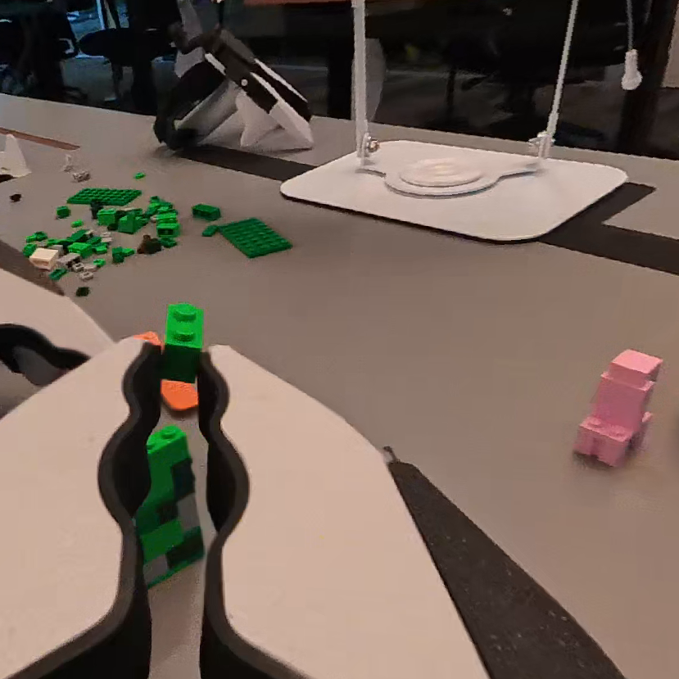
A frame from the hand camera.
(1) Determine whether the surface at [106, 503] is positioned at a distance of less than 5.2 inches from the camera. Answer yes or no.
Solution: Yes.
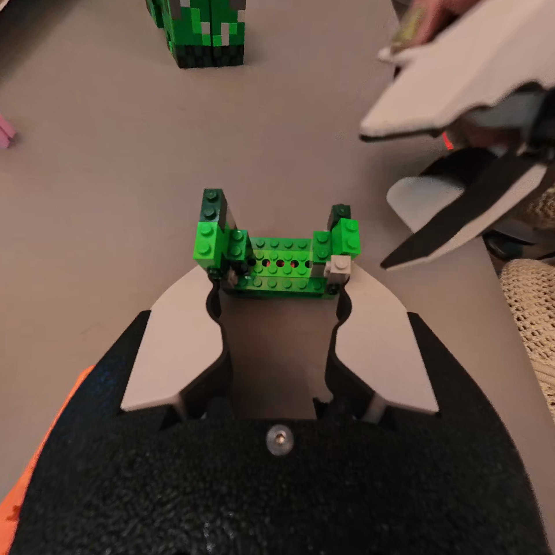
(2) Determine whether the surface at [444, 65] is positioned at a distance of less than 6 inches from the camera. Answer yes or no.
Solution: Yes.
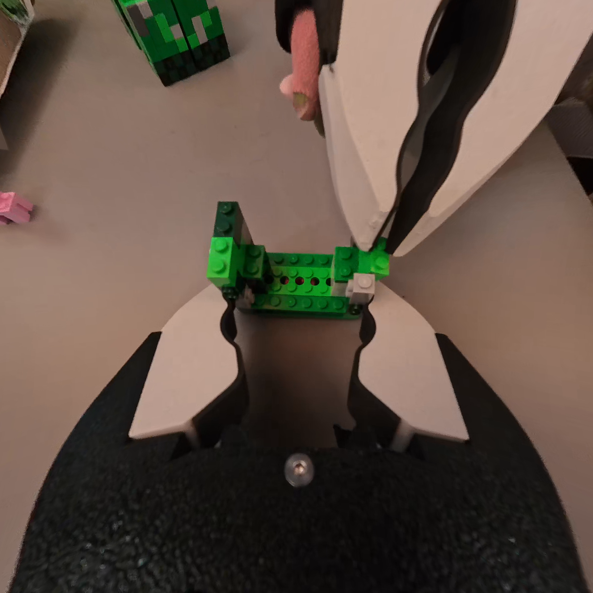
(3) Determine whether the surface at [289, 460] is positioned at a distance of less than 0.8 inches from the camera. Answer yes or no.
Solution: No.
